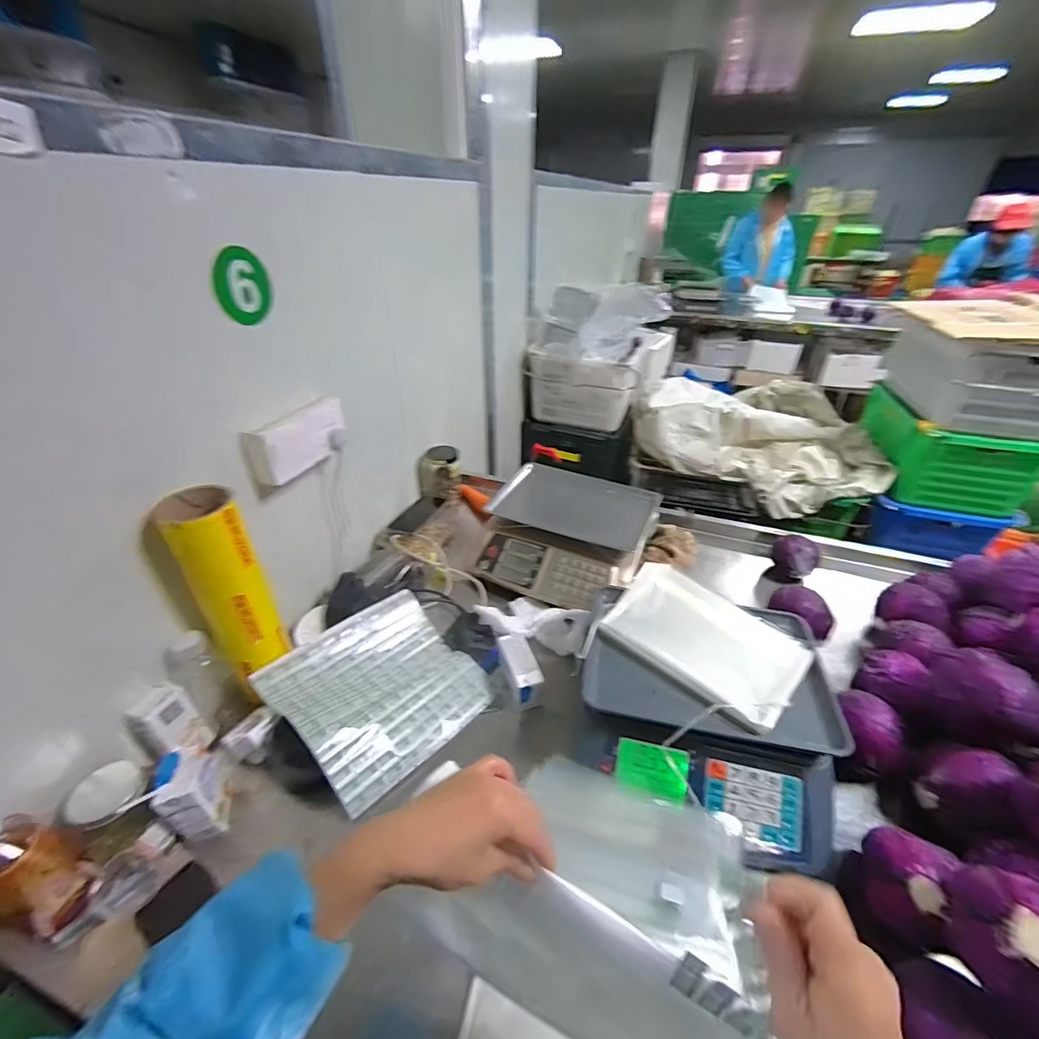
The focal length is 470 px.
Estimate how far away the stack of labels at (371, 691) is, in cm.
75.5
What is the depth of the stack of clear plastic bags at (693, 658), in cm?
72.4
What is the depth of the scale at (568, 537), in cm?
105.4
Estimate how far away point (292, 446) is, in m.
0.775
